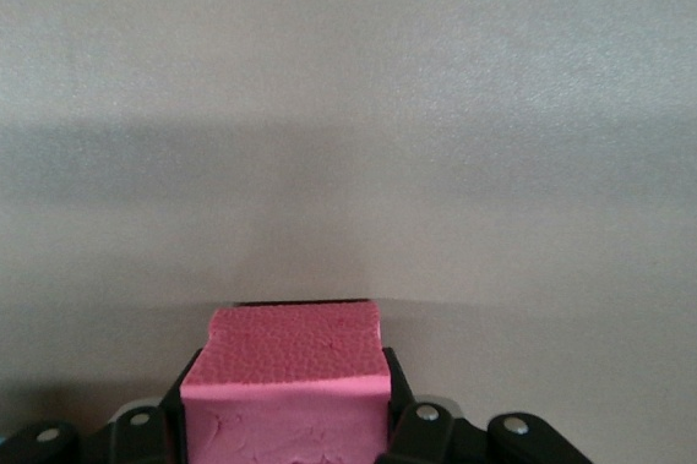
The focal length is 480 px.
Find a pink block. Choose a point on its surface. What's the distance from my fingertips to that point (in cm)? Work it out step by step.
Where the fingertips would meet: pixel (295, 369), depth ≈ 16.4 cm
Pink block: pixel (287, 389), depth ≈ 12.0 cm
Ahead = object depth − fingertip depth = 12.0 − 16.4 = -4.4 cm
Right of the fingertips ≈ 0.1 cm
Down from the fingertips ≈ -1.1 cm
Distance = √(ahead² + right² + down²) = √((-4.4)² + 0.1² + (-1.1)²) = 4.5 cm
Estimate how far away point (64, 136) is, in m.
0.177
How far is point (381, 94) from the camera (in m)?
0.170
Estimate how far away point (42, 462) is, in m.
0.097
